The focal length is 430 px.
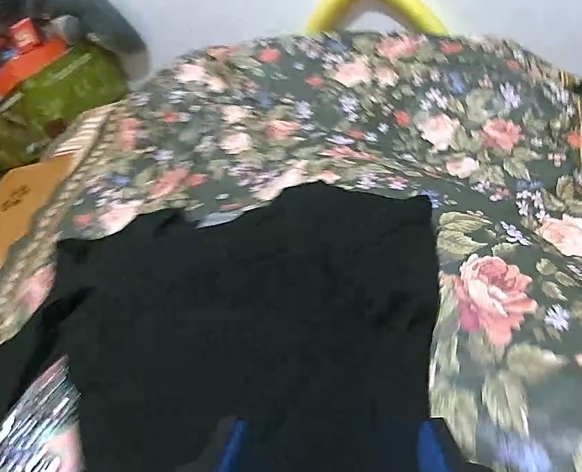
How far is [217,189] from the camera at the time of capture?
462 millimetres

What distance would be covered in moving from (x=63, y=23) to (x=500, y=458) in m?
1.705

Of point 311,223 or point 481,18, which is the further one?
point 481,18

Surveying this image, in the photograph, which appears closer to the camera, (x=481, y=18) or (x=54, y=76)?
(x=481, y=18)

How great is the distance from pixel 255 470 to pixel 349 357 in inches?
2.67

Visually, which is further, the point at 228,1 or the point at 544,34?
the point at 228,1

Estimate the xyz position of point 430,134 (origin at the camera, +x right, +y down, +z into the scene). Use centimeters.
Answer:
(15.1, -11.9, 45.6)

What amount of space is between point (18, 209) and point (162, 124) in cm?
36.4

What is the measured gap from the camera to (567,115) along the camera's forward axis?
388 millimetres

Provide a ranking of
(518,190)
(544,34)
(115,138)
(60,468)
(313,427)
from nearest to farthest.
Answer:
(313,427)
(60,468)
(518,190)
(115,138)
(544,34)

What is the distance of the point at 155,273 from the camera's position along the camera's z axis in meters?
0.245

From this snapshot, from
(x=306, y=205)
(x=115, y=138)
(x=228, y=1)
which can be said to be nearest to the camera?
(x=306, y=205)

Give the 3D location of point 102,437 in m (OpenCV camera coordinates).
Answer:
(-0.100, 0.098, 0.190)

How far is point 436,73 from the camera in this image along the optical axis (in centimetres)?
47.8

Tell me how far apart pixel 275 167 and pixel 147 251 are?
8.43 inches

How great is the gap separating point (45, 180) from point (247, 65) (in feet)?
1.498

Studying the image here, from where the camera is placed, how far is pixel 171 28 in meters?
1.436

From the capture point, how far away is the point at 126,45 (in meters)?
1.480

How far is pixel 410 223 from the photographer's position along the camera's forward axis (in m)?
0.233

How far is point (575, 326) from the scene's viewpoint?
0.186 m

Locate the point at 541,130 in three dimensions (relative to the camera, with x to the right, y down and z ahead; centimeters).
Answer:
(25.9, -12.6, 39.7)

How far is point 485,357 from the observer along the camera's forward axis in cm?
19.3

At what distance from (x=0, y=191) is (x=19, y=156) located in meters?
0.816
